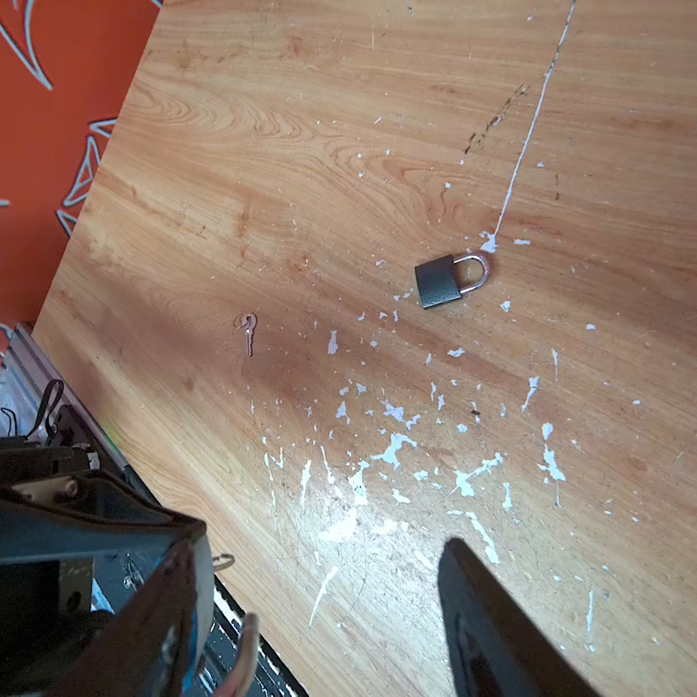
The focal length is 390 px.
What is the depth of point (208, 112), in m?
0.47
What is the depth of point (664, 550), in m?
0.21
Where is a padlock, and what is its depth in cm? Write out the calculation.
Position in the image: (438, 288)
Edges: (447, 255), (459, 298)
Apparent size = √((459 − 447)² + (298 − 255)²) = 45 px
Real size ≈ 3.1 cm
Depth = focal length × real size / apparent size = 390 × 3.1 / 45 = 26.9 cm
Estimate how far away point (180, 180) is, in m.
0.48
